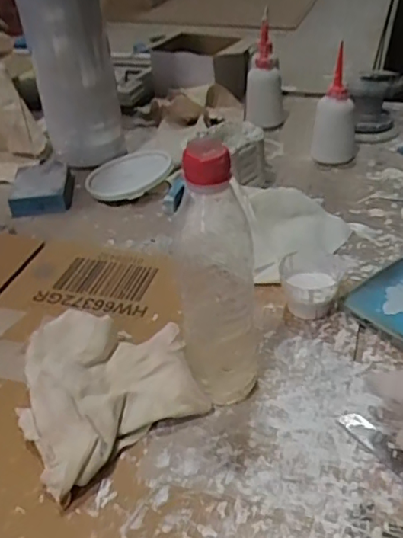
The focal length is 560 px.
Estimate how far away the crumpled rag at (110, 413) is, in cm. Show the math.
Edges: (20, 427), (179, 327)
Physical span ~ 16.3 cm
Span in pixels = sqrt((179 - 20)**2 + (427 - 327)**2) = 188 px
Distance = focal length * physical span / span in pixels = 560 * 16.3 / 188 = 48.6 cm
